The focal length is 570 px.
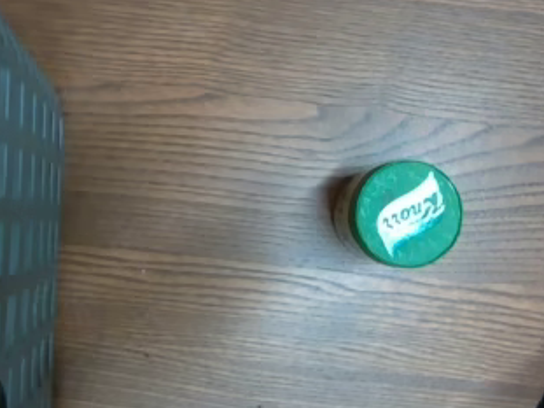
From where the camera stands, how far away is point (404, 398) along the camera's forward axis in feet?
1.391

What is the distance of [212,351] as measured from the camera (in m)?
0.418

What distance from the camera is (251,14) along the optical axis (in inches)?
16.83

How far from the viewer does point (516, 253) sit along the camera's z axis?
0.431m

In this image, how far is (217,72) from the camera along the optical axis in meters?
0.425

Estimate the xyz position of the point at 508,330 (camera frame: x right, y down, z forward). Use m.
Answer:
(0.177, 0.095, 0.429)

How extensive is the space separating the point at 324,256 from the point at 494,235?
130mm

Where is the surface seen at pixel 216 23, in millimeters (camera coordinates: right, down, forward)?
(-42, -136, 426)

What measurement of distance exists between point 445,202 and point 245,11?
20.9cm

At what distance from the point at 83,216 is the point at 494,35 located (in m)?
0.339

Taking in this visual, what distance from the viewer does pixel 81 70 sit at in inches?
16.54

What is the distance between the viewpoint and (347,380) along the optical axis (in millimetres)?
422

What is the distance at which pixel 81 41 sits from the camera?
42.1 cm

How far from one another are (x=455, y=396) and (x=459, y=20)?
284mm

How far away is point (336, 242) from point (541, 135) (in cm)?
17.7

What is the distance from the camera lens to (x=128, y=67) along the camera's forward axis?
422 mm

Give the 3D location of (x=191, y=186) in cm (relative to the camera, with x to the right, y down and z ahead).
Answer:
(-6.0, -1.3, 42.1)

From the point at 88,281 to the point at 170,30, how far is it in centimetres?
19.6
